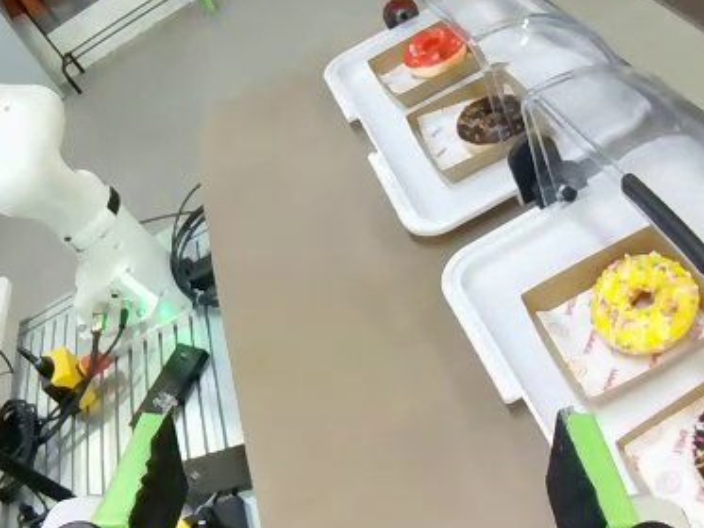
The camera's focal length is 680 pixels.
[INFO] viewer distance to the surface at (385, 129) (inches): 35
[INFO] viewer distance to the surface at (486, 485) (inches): 21
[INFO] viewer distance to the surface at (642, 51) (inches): 83
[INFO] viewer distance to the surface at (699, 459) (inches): 17
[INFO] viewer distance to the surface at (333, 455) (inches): 25
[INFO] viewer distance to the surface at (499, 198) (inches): 28
